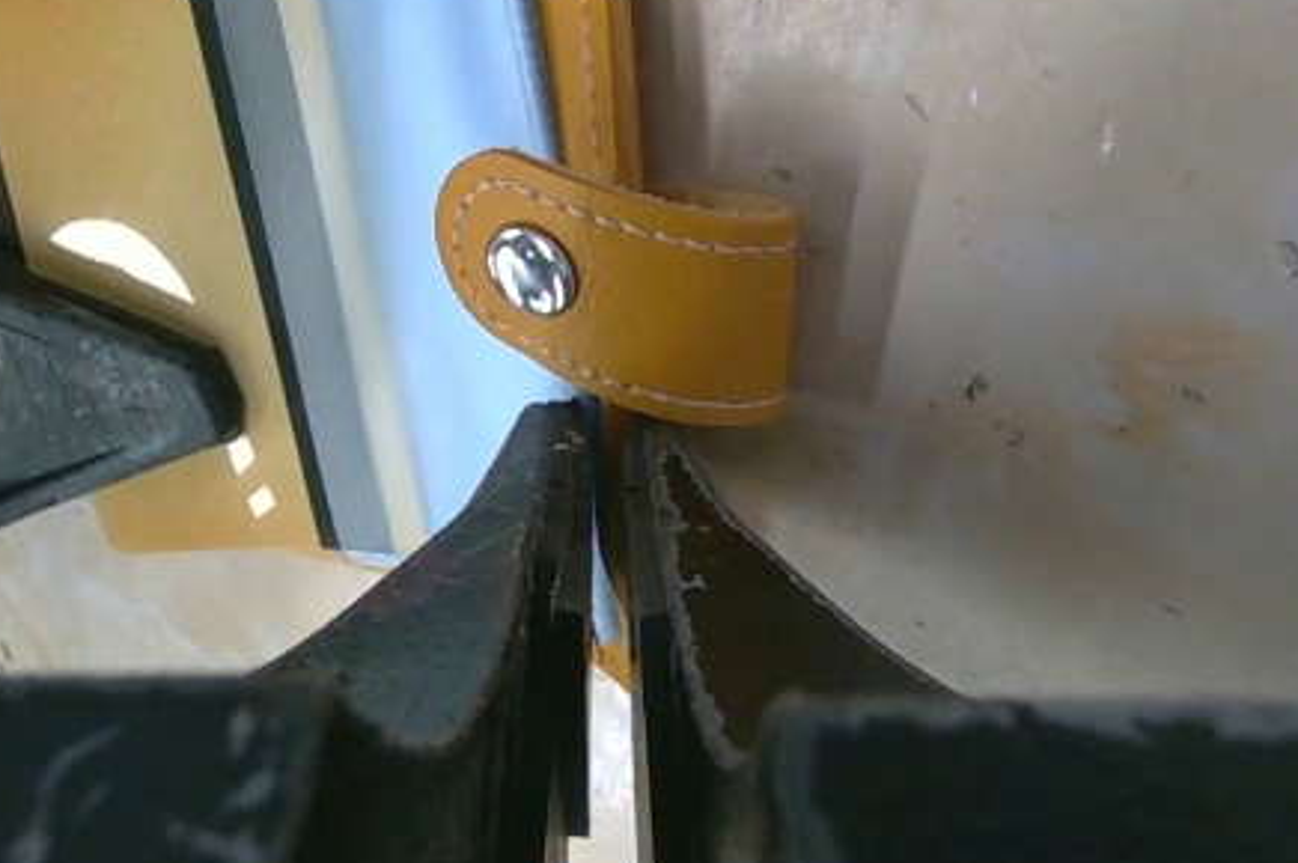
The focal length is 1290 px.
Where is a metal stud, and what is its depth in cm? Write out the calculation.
Pixel: (525, 257)
Edge pixels: (496, 235), (567, 307)
Size in the image = sqrt((567 - 496)^2 + (307 - 235)^2) = 101 px
Real size ≈ 1.1 cm
Distance = focal length * real size / size in the image = 1290 * 1.1 / 101 = 14.0 cm
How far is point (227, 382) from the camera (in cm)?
18.2
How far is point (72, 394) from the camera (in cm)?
17.8
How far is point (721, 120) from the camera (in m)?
0.134
